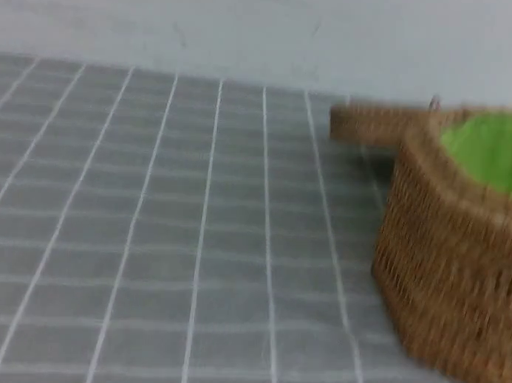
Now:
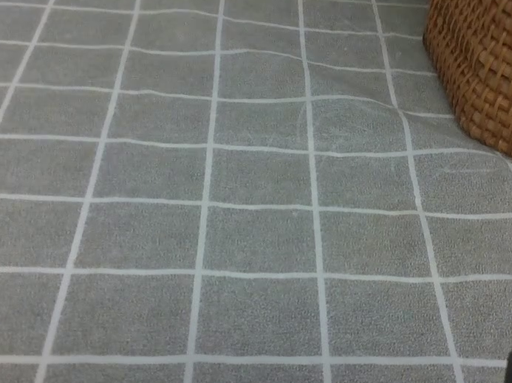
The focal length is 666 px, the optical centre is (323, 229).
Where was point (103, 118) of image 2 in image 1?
[93, 350]
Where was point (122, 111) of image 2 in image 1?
[109, 343]
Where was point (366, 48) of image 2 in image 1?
[323, 279]
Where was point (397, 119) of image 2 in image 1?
[348, 345]
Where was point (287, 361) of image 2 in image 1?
out of view
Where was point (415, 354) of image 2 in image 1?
out of view
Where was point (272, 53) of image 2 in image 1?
[242, 284]
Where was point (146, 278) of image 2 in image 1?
out of view
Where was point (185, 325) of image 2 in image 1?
out of view
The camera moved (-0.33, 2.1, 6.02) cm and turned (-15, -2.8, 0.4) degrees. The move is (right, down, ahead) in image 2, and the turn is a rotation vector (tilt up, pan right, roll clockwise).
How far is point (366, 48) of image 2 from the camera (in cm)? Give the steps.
Same point in image 1: (323, 279)
Lens distortion: small
Without the rotation = (323, 279) rotated by (15, 2.8, -0.4) degrees = (356, 103)
Disparity in y = 103 - 48 = 55 px
Pixels from centre = 103 - 229 = -126 px
Depth = (focal length * move down - pixels from centre * move ahead) / disparity = (666 * 2.1 - (-126) * 6.02) / 55 = (1398.6 - (-758.52)) / 55 = 2157.12 / 55 = 39.2 cm
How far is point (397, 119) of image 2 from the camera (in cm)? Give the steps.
Same point in image 1: (348, 345)
Lens distortion: small
Without the rotation = (348, 345) rotated by (15, 2.8, -0.4) degrees = (381, 169)
Disparity in y = 169 - 119 = 50 px
Pixels from centre = 169 - 229 = -60 px
Depth = (focal length * move down - pixels from centre * move ahead) / disparity = (666 * 2.1 - (-60) * 6.02) / 50 = (1398.6 - (-361.2)) / 50 = 1759.8 / 50 = 35.2 cm
